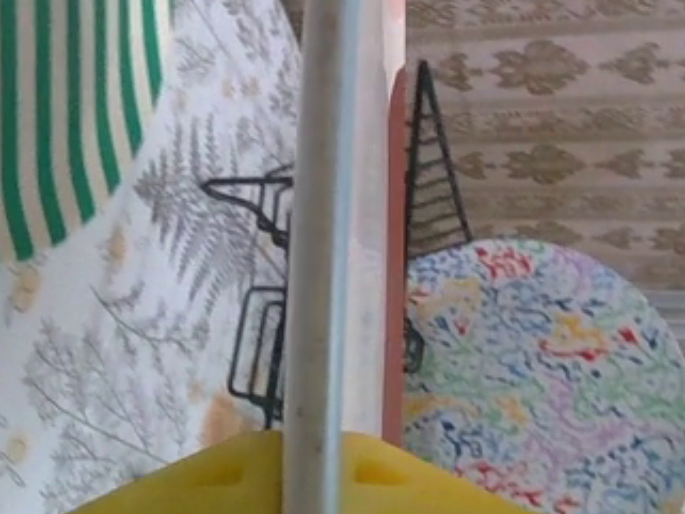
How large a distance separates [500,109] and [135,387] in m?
0.429

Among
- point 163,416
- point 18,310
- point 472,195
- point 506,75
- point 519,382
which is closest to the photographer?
point 18,310

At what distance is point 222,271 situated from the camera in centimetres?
45.6

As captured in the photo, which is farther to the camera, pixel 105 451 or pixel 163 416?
pixel 163 416

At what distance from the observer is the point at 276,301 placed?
54.1 centimetres

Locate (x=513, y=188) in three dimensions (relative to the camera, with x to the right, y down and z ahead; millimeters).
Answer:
(161, -66, 800)

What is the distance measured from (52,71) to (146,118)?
0.066 meters

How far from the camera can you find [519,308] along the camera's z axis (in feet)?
1.844

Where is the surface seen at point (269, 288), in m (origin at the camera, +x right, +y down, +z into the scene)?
(-0.046, 0.020, 0.530)

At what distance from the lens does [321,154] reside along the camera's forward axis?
7.3cm

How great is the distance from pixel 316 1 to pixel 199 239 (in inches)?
13.97

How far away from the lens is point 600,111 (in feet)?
2.207

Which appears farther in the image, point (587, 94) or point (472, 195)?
point (472, 195)

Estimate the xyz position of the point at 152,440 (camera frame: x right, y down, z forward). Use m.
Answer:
(-0.087, 0.083, 0.382)

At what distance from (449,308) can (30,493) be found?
0.347 m

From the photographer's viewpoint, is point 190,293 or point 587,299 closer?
point 190,293

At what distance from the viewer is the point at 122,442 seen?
1.167ft

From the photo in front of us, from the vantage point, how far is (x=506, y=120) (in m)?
0.700

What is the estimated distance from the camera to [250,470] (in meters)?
0.084

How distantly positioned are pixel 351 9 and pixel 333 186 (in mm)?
17

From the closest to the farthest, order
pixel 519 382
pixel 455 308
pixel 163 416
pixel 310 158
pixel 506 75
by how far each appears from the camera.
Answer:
pixel 310 158, pixel 163 416, pixel 519 382, pixel 455 308, pixel 506 75

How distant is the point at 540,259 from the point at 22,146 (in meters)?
0.382

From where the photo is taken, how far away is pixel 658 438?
18.99 inches
